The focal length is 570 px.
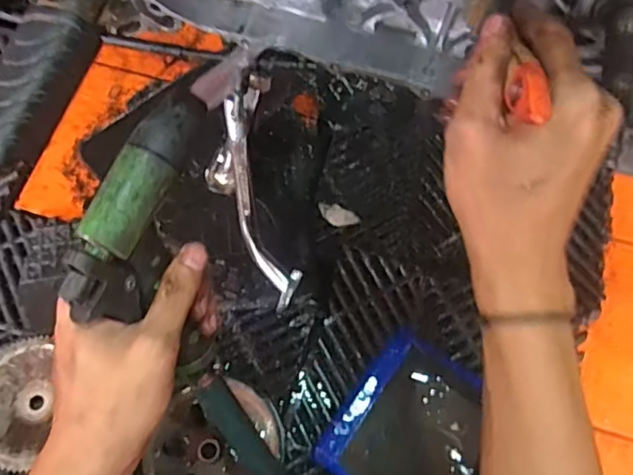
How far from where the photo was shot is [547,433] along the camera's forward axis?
26.0 cm

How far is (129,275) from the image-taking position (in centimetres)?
29.9

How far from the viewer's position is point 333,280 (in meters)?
0.580

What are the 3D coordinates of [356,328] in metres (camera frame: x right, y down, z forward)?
(0.039, 0.089, 0.566)

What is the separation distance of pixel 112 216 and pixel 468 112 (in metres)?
0.182

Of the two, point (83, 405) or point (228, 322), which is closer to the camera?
point (83, 405)

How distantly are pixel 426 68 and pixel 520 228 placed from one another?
7.07 inches

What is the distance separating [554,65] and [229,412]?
0.296m

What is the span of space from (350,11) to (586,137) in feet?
0.722

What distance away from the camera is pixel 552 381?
26.4 centimetres

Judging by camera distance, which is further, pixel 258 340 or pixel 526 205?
pixel 258 340

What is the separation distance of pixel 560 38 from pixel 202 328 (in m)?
0.246

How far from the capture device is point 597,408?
55.1 cm

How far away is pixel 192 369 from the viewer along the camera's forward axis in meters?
0.355

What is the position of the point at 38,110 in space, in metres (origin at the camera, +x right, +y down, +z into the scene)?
(-0.116, -0.053, 0.240)

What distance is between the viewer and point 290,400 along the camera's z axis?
0.546 m

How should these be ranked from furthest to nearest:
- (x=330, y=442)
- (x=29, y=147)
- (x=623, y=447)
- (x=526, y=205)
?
1. (x=623, y=447)
2. (x=330, y=442)
3. (x=526, y=205)
4. (x=29, y=147)

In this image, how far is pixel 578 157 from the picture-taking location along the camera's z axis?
26.8cm

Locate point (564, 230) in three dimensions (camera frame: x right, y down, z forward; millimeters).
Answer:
(123, -3, 285)

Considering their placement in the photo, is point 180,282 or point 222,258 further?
point 222,258

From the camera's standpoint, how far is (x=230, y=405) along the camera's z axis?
0.401 metres

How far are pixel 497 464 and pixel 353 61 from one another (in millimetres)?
276

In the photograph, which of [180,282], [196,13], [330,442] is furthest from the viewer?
[330,442]
